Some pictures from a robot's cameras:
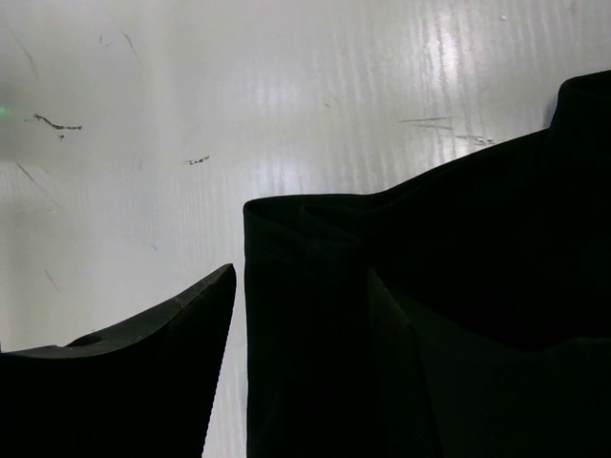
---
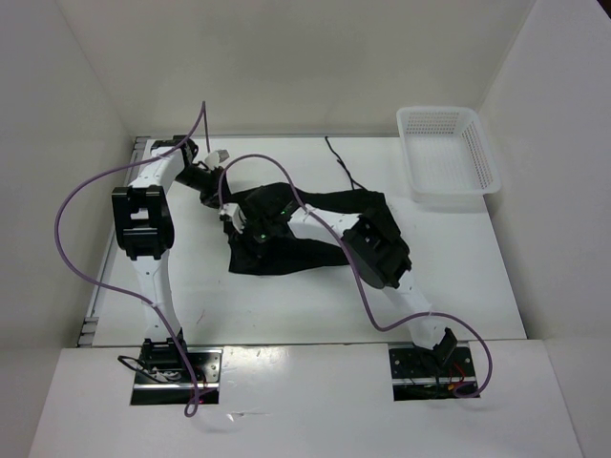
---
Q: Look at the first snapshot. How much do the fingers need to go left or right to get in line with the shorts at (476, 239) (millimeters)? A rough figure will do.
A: Approximately 63 millimetres right.
